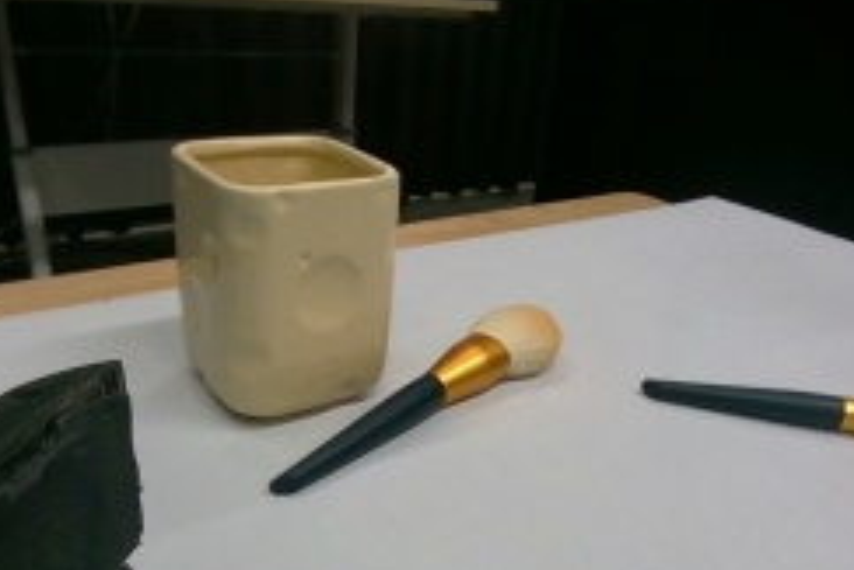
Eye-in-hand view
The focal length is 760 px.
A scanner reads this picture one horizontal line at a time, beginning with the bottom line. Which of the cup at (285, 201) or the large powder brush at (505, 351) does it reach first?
the large powder brush

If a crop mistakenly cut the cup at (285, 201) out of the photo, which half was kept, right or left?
right

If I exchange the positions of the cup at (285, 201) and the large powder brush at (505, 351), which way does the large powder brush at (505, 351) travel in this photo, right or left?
left

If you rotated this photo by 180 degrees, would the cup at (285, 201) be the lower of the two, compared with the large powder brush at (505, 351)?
yes

